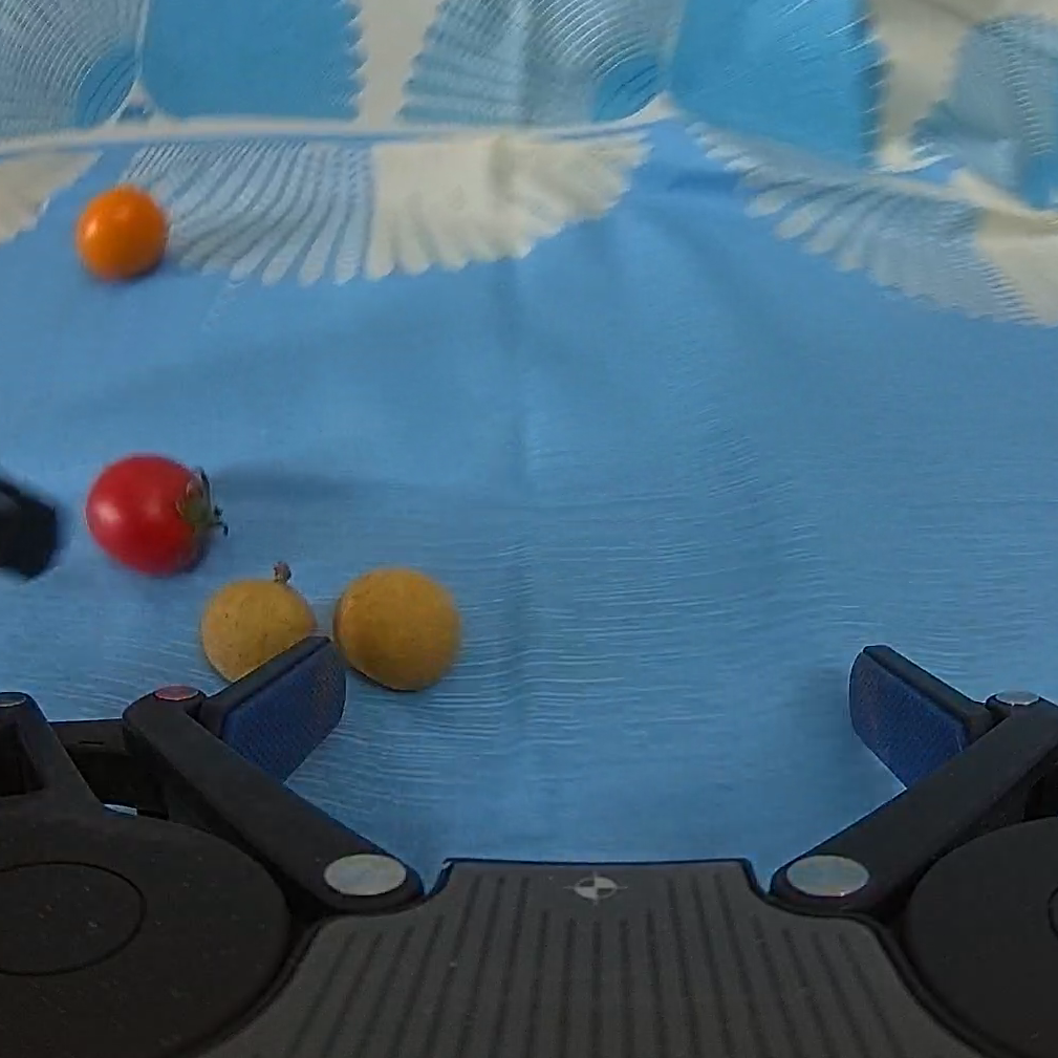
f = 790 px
Input: Sweeping across the image from its left edge, which of the yellow-green round fruit located at <394, 620> or the red tomato located at <149, 511> would the gripper draw level with first?
Output: The red tomato
Input: If the red tomato located at <149, 511> and the yellow-green round fruit located at <394, 620> exchange spots in this image, where does the yellow-green round fruit located at <394, 620> sit relative to the red tomato located at <149, 511>, left or right?
Output: Left
